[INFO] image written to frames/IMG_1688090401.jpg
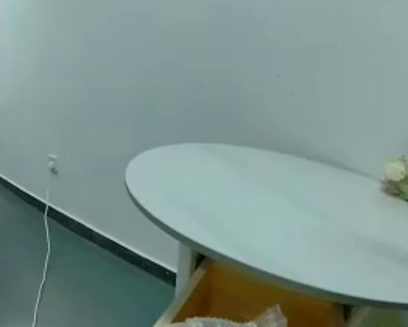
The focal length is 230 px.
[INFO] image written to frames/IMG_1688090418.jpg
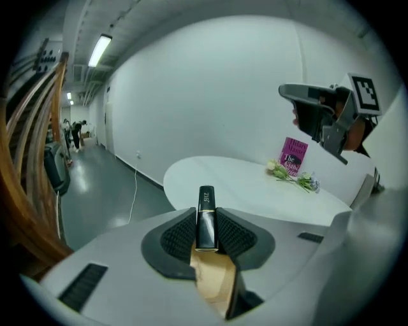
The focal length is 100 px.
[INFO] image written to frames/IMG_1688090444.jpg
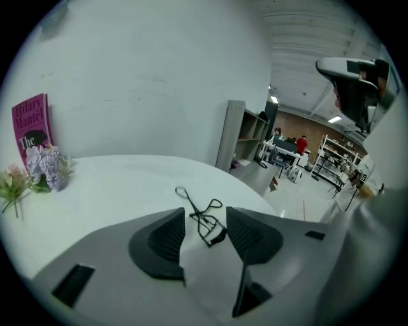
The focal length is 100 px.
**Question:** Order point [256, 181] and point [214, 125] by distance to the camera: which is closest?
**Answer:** point [214, 125]

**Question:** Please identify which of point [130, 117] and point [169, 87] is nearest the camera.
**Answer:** point [130, 117]

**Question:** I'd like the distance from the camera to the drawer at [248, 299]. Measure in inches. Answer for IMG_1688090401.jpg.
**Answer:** roughly 12.6 inches

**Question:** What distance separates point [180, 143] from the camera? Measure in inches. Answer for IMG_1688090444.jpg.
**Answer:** roughly 19.9 inches

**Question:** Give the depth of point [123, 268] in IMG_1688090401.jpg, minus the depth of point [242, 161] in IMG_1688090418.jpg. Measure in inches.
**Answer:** 17.8 inches

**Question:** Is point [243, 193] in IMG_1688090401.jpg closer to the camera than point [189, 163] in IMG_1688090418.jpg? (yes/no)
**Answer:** yes

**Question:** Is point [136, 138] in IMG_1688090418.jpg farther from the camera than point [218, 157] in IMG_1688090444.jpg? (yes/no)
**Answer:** yes

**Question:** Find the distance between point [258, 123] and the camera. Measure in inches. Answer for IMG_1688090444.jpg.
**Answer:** roughly 38.3 inches

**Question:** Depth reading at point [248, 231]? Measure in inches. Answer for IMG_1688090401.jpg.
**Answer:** roughly 7.6 inches

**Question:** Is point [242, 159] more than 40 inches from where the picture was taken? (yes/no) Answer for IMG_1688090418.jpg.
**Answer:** no

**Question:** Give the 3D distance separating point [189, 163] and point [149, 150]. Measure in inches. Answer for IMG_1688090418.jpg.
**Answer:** roughly 37.5 inches

